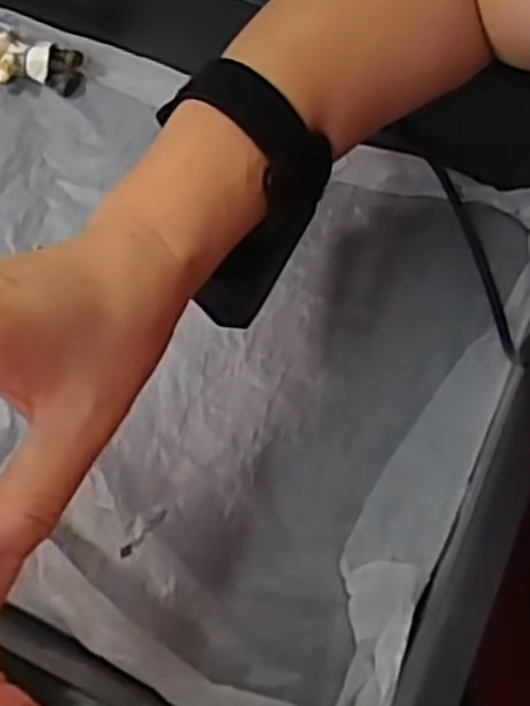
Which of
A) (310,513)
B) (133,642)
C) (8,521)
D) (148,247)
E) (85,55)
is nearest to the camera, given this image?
(8,521)

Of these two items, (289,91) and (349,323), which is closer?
(289,91)

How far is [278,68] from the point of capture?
329 mm

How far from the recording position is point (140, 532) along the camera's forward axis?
0.391m

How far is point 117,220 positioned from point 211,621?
0.568ft

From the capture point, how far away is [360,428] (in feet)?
1.341

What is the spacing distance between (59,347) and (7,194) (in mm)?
229

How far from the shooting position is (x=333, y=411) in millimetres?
414

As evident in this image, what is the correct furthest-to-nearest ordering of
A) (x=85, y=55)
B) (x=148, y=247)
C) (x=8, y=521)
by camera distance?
(x=85, y=55) > (x=148, y=247) > (x=8, y=521)

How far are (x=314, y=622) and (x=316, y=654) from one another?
0.039ft

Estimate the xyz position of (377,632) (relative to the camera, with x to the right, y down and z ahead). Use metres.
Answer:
(0.045, 0.109, 0.365)

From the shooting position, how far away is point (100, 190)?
0.470 m

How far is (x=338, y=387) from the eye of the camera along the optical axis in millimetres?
418

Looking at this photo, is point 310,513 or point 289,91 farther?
point 310,513

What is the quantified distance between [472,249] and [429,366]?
0.223 ft

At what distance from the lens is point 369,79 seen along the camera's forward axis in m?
0.329

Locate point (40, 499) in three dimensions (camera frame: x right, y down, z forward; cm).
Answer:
(-6.2, 3.9, 26.1)

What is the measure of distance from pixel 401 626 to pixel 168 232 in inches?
7.20

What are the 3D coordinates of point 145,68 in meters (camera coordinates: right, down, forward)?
(-0.067, -0.161, 0.487)

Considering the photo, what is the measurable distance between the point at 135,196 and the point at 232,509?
15.6cm

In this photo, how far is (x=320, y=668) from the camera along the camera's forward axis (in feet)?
1.230

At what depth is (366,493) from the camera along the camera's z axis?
15.61 inches

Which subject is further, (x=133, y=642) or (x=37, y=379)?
(x=133, y=642)
